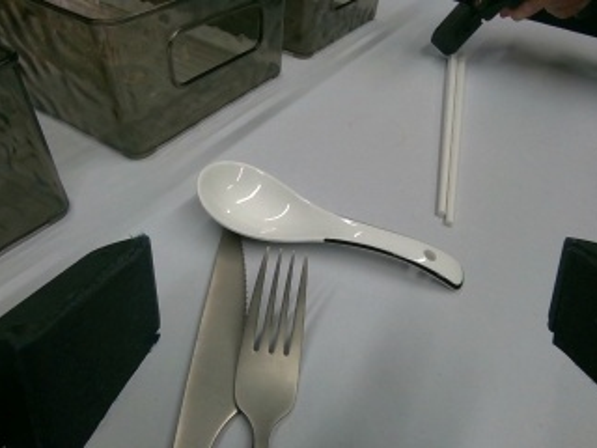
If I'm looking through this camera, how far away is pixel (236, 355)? approximately 15.8 centimeters
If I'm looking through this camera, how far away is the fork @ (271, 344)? approximately 16.4 centimeters
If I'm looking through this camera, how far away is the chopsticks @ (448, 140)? approximately 28.0 centimeters
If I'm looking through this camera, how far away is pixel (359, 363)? approximately 16.2 centimeters
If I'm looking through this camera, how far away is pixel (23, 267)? approximately 18.2 centimeters
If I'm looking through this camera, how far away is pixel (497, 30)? approximately 44.1 centimeters
